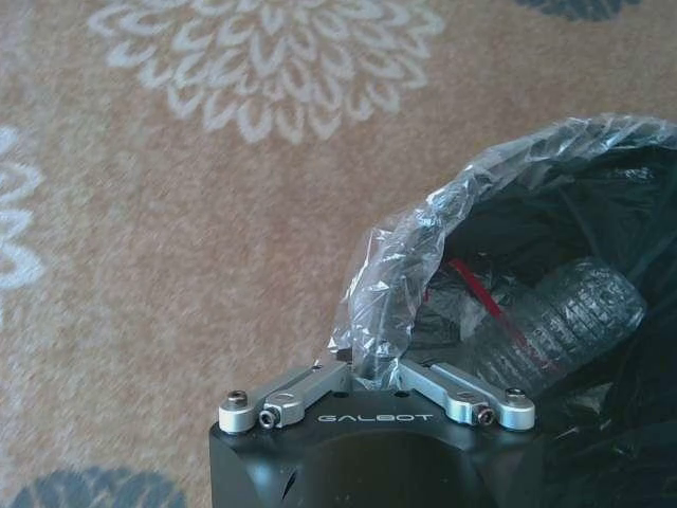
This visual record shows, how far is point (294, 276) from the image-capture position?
1.475ft

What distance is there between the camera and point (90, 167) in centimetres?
43.5

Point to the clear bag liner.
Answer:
(397,270)

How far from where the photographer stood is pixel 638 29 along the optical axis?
24.50 inches

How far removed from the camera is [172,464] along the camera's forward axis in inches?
15.13

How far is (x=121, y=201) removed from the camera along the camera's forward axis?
43.3cm

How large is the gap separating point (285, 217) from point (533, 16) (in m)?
0.475

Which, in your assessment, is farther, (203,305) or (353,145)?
(353,145)

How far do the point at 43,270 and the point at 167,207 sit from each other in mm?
131

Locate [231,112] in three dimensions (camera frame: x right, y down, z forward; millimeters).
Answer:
(-125, -171, 481)

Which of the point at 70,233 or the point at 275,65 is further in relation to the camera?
the point at 275,65

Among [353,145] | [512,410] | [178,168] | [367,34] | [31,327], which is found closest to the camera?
[512,410]

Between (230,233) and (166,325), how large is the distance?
4.51 inches

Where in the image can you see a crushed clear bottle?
[566,311]

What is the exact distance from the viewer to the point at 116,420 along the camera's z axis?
38.6cm

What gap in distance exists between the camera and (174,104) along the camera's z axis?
1.539ft

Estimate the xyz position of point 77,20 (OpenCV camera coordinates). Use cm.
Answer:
(-29.9, -27.4, 47.1)

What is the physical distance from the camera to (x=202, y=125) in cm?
47.0

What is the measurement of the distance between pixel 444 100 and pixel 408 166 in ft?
0.366
